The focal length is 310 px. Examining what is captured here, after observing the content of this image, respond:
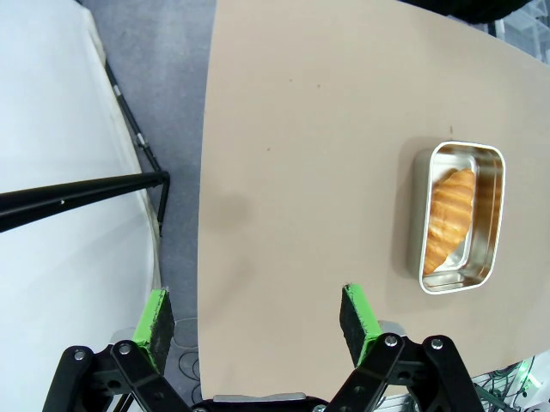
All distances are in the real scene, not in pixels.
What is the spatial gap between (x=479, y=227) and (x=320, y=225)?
23.7 cm

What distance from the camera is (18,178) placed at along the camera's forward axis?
0.504 m

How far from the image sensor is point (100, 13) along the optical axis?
100.4 centimetres

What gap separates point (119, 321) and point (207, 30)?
108.0 centimetres

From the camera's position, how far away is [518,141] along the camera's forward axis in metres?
0.373

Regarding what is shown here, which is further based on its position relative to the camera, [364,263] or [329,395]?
[329,395]

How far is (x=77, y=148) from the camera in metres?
0.774

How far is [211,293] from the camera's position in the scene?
37.8 cm

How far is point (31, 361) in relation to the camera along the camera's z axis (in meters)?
0.434

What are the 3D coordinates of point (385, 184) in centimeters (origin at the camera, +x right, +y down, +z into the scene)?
(13.7, -3.2, 37.1)

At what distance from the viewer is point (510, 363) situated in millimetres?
455

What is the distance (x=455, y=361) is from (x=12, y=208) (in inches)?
17.18

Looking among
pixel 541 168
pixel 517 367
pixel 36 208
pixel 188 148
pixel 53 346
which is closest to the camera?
pixel 36 208

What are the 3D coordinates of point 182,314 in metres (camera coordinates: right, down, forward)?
(-0.396, 0.448, 1.250)

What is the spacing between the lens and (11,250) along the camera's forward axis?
0.459 meters

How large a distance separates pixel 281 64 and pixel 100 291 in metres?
0.752

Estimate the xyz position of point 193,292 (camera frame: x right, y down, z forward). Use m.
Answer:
(-0.339, 0.342, 1.243)

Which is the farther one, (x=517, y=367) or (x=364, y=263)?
(x=517, y=367)

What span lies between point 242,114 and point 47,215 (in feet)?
1.060

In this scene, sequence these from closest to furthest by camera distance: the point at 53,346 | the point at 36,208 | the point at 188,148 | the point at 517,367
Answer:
1. the point at 36,208
2. the point at 53,346
3. the point at 517,367
4. the point at 188,148

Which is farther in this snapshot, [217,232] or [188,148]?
[188,148]

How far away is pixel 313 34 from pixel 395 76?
0.115m

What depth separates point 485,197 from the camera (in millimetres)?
363
